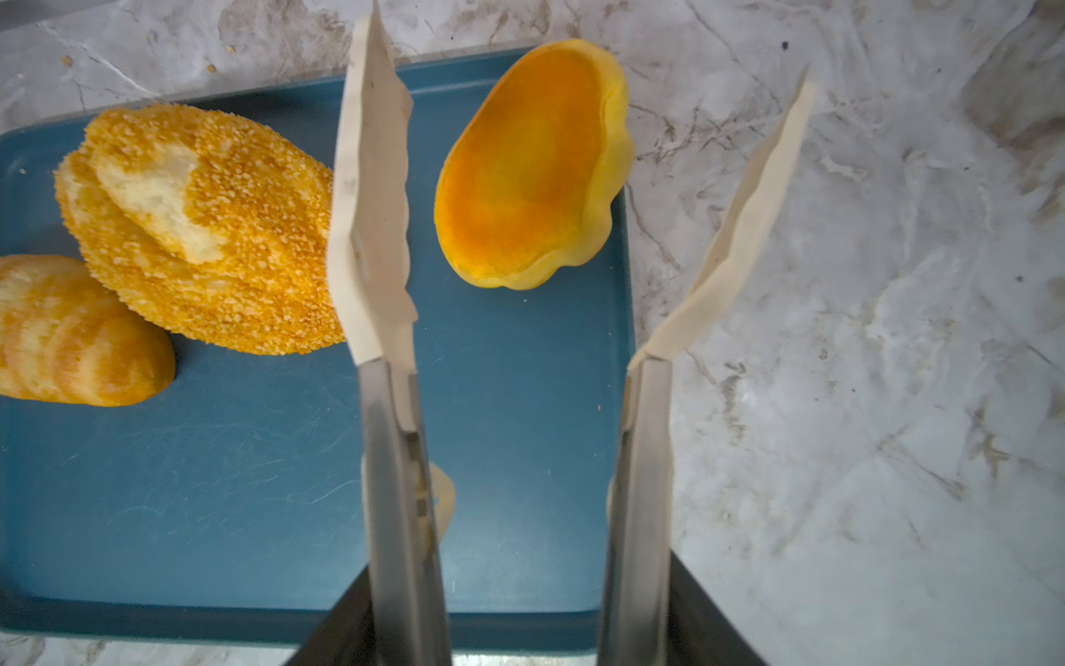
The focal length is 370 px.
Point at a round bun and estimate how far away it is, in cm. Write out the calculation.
Pixel: (194, 202)
Opposite edges: (188, 106), (205, 341)
Size in pixels = √((205 − 188)² + (341 − 106)²) = 236 px
Physical size ≈ 9.9 cm
Depth = focal length × physical size ÷ size in pixels = 370 × 9.9 ÷ 236 = 15.5 cm
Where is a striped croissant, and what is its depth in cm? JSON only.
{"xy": [83, 352], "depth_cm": 17.6}
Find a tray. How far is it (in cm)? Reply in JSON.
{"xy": [183, 507], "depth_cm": 20.4}
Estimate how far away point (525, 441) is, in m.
0.183
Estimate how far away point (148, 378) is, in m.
0.183
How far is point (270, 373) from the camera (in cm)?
19.9
